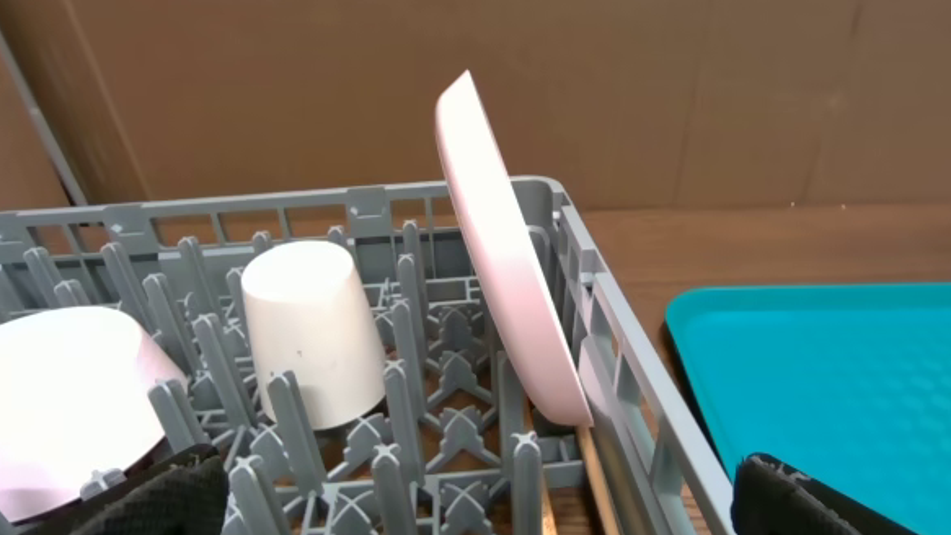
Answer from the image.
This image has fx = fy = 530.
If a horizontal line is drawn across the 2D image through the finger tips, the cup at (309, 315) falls above it.
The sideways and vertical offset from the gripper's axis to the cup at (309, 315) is 0.08m to the left and 0.05m down.
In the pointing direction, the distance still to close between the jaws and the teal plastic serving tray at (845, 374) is 0.22m.
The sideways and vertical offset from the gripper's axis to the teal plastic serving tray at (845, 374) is 0.24m to the right and 0.13m down.
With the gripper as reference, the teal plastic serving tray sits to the right.
